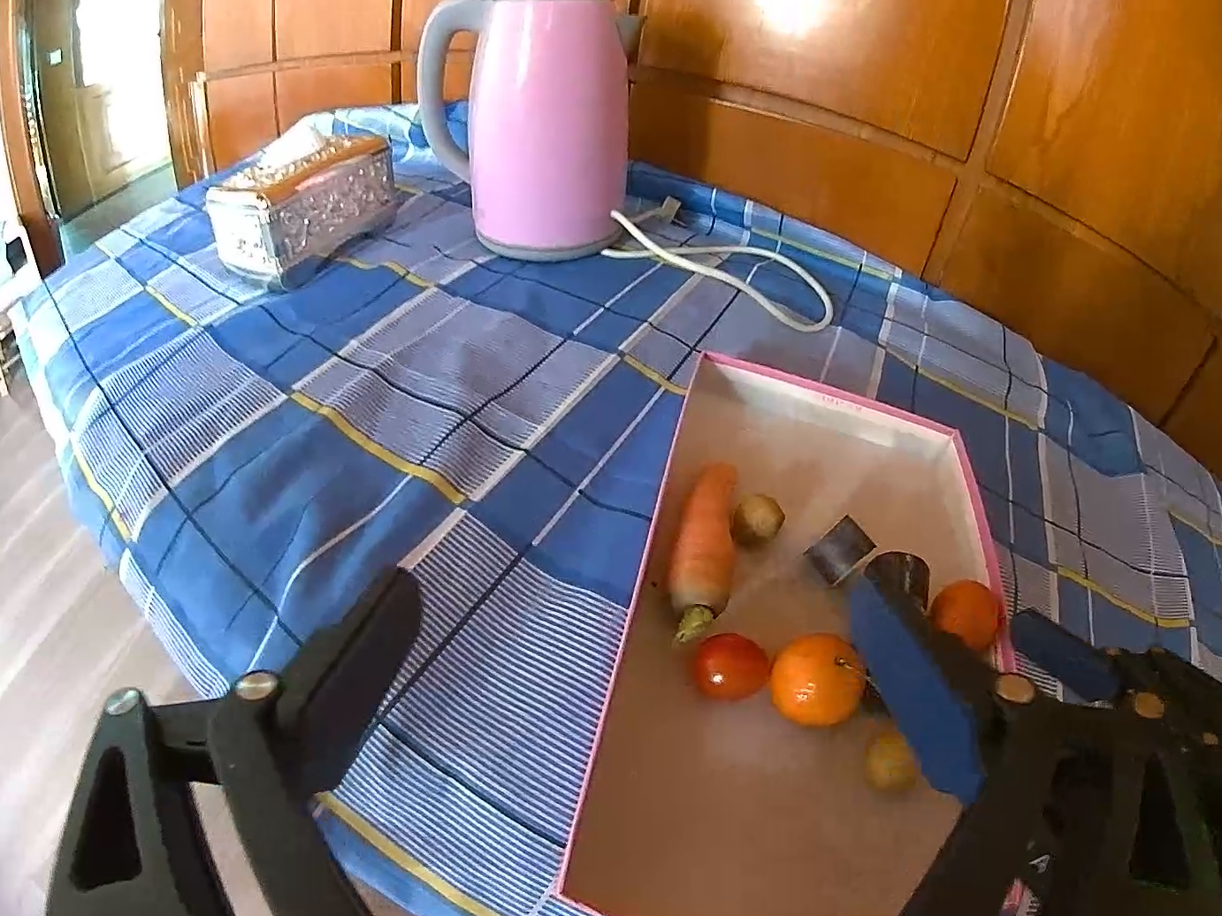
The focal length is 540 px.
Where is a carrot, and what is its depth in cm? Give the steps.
Position in the image: (705, 554)
Edges: (672, 549), (734, 559)
Span in the image = √((734 - 672)² + (559 - 549)²) = 63 px
Actual span ≈ 2.8 cm
Distance from the camera = focal length × actual span / span in the image = 540 × 2.8 / 63 = 24.0 cm
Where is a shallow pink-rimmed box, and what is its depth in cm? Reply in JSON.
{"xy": [719, 821], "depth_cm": 16.3}
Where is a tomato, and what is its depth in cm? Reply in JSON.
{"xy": [729, 666], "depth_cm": 19.2}
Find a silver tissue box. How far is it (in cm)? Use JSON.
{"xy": [277, 219], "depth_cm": 36.3}
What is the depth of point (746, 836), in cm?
15.9
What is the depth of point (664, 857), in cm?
15.1
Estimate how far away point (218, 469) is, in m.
0.251
